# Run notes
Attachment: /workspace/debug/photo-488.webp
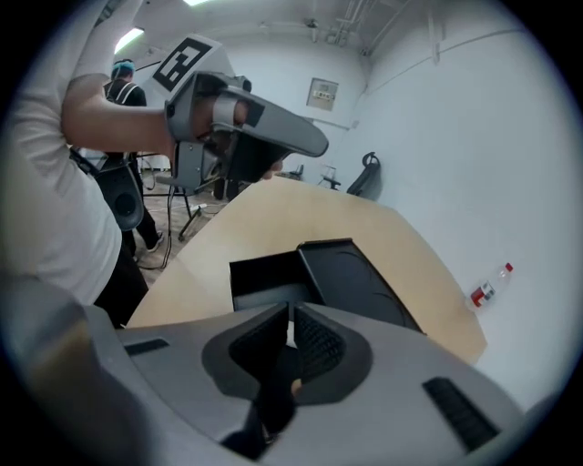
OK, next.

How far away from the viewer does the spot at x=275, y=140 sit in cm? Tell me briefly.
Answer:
It's about 11 centimetres away.
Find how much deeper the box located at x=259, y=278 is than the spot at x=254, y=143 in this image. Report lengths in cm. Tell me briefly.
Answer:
11 centimetres, approximately.
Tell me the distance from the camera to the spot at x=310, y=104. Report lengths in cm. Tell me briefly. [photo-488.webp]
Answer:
Somewhere near 183 centimetres.
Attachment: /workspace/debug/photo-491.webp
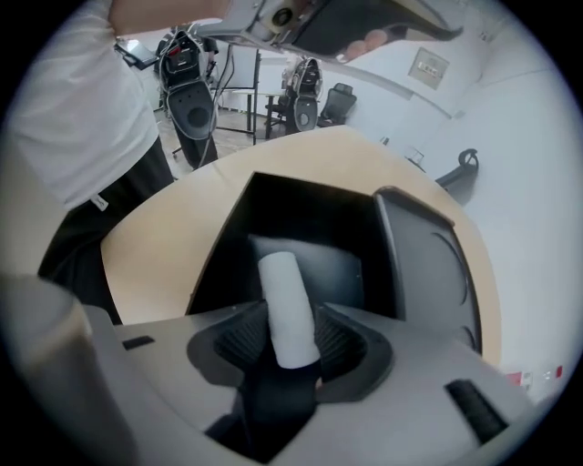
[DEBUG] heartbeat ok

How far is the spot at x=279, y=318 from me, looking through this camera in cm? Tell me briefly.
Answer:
About 10 centimetres from the camera.
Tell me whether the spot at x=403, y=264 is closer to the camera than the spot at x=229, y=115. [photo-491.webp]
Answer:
Yes
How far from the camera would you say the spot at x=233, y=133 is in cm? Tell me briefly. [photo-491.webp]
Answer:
185 centimetres.
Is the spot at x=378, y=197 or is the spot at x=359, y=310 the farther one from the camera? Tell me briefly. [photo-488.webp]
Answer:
My answer is the spot at x=378, y=197.
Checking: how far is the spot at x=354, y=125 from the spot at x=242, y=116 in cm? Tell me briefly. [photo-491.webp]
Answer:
Just about 214 centimetres.
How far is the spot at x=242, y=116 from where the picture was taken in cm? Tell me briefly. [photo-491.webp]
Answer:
Looks like 216 centimetres.
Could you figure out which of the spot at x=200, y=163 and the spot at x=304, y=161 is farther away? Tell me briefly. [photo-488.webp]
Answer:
The more distant is the spot at x=304, y=161.
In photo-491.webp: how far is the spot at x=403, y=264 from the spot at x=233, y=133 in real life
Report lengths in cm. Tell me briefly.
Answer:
About 263 centimetres, straight-line.
